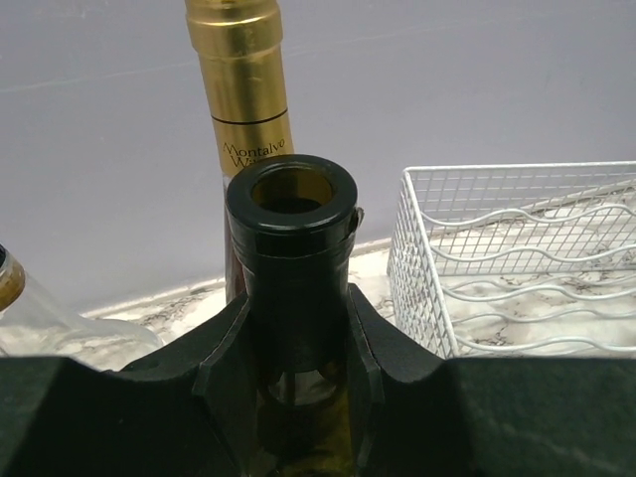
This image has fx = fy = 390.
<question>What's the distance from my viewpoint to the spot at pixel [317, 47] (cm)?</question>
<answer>Close to 30.6 centimetres.</answer>
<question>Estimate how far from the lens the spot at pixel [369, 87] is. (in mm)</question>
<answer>Its depth is about 344 millimetres.</answer>
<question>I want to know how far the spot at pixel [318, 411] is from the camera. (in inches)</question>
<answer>I'd say 5.0 inches.</answer>
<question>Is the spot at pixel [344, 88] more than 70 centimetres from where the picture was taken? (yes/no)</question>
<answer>No</answer>
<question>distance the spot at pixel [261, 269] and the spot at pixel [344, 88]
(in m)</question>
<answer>About 0.282 metres apart.</answer>
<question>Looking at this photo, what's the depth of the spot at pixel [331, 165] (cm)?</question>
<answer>The spot at pixel [331, 165] sits about 10.5 centimetres away.</answer>
